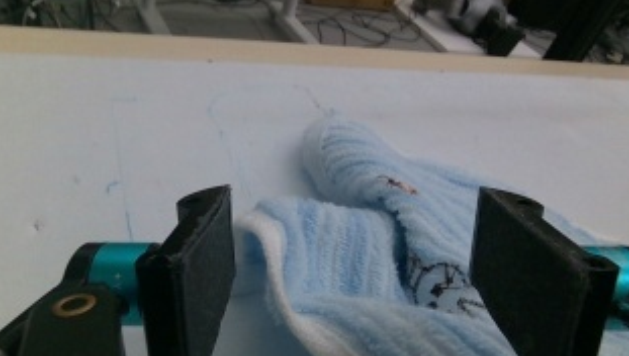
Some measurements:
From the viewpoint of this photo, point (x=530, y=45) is 2461 millimetres away.
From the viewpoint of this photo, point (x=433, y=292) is 143 millimetres away.
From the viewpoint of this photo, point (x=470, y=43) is 2301 millimetres away.
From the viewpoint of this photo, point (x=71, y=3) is 1258 millimetres away.
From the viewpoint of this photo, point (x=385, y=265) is 155 millimetres away.
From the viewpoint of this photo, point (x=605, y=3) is 1209 millimetres away.
